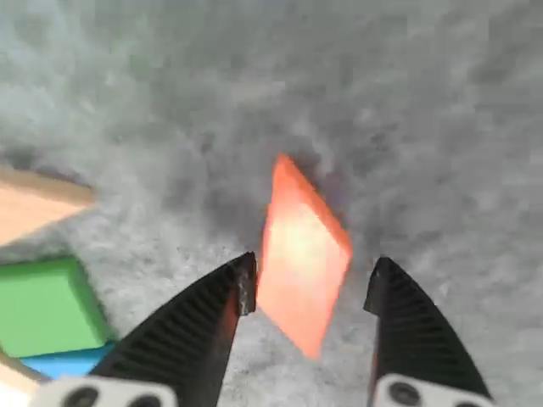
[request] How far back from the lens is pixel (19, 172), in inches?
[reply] 4.3
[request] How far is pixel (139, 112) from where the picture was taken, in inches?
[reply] 3.9
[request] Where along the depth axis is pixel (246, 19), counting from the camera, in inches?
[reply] 3.4
